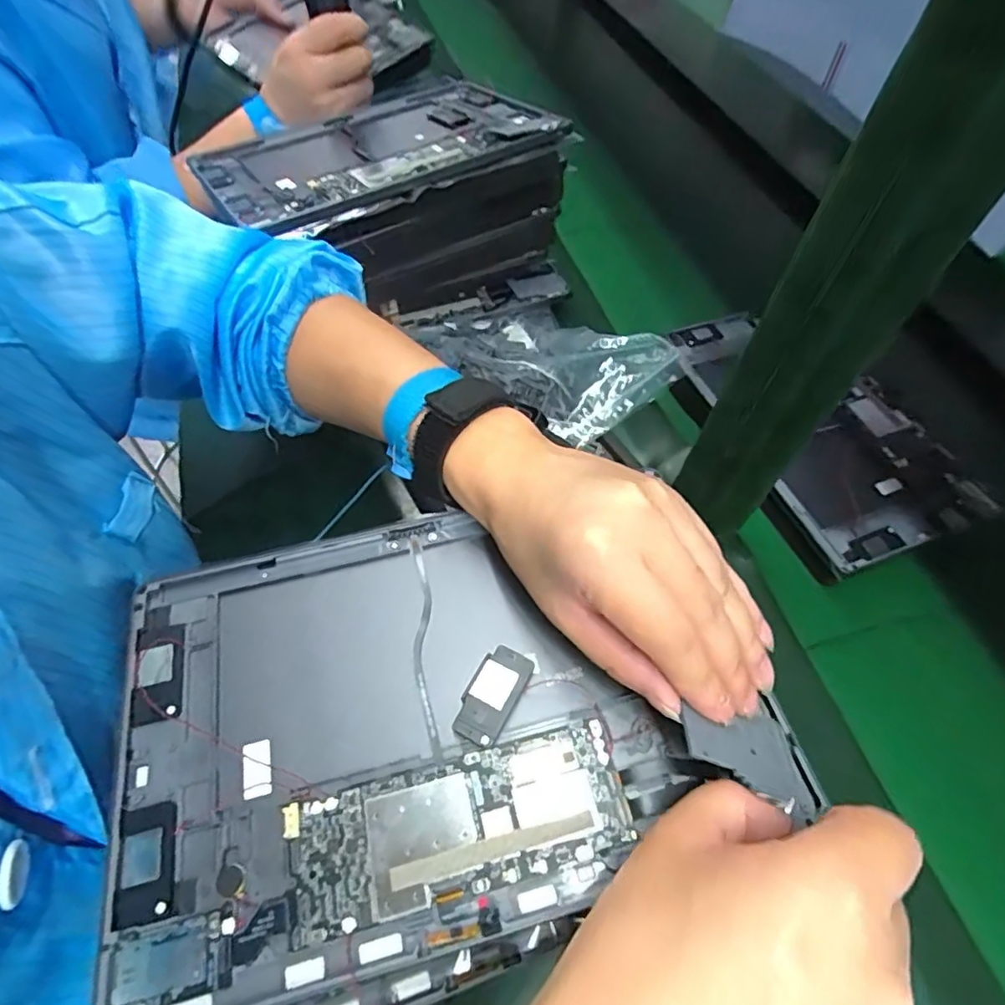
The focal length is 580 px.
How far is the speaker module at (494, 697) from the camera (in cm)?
23.8
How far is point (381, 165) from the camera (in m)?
0.429
